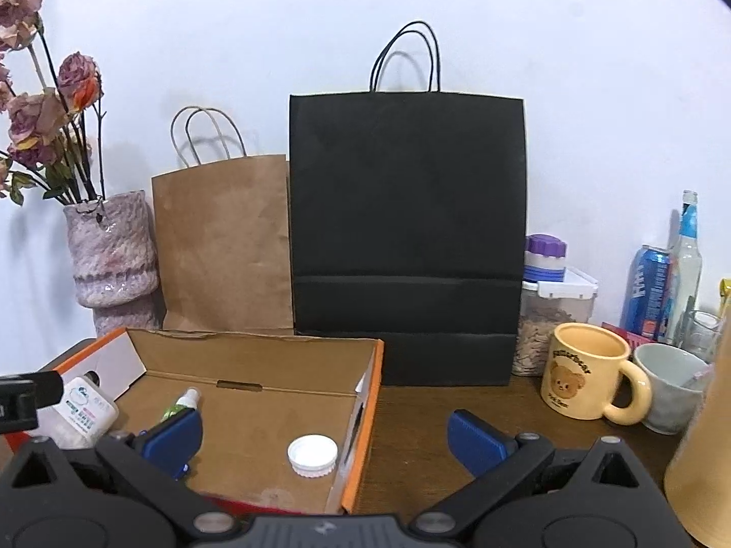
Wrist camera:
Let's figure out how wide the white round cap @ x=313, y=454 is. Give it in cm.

4.2 centimetres

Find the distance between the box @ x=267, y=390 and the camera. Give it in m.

0.434 metres

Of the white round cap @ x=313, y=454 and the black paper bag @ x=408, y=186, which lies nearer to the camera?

the white round cap

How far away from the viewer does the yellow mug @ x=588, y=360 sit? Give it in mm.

313 millimetres

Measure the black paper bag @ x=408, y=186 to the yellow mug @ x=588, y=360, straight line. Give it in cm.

26.0 centimetres

